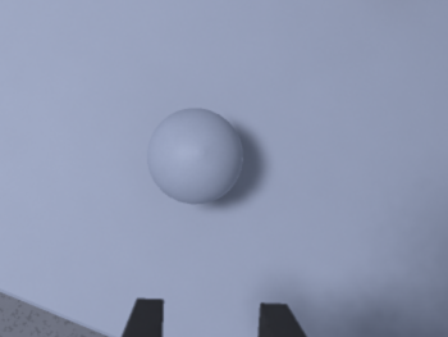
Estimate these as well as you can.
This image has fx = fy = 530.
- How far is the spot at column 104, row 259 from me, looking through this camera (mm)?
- The spot at column 104, row 259 sits about 271 mm away.
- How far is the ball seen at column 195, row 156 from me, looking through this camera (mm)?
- The ball seen at column 195, row 156 sits about 235 mm away.
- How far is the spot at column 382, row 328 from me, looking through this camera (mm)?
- The spot at column 382, row 328 sits about 296 mm away.
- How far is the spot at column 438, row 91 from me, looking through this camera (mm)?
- The spot at column 438, row 91 sits about 310 mm away.
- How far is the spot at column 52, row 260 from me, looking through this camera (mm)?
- The spot at column 52, row 260 sits about 266 mm away.
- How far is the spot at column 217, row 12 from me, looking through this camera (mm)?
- The spot at column 217, row 12 sits about 289 mm away.
